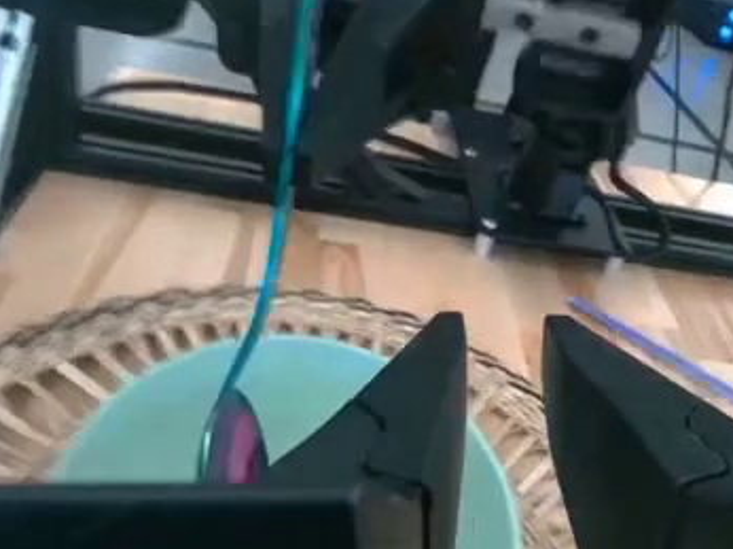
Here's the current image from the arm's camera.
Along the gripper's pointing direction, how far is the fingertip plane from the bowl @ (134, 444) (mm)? 105 mm
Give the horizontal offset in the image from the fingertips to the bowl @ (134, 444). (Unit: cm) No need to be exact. left: 12 cm
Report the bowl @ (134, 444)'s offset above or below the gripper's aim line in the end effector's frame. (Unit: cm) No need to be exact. down: 10 cm
